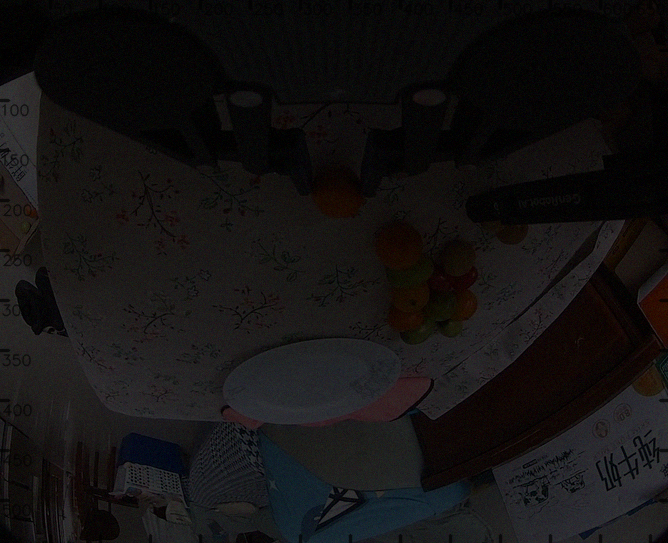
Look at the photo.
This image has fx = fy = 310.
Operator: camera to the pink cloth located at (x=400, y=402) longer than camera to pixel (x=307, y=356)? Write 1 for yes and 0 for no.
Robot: 1
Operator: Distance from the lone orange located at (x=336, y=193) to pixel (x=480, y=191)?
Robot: 12.7 centimeters
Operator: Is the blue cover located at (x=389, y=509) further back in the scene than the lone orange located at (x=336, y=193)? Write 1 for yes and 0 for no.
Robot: 1
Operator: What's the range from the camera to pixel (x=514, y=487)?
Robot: 37.2 centimeters
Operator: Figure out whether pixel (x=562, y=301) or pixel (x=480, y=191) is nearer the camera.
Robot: pixel (x=480, y=191)
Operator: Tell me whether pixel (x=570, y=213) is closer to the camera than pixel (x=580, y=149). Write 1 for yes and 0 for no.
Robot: 1
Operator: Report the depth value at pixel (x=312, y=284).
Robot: 23.6 centimeters
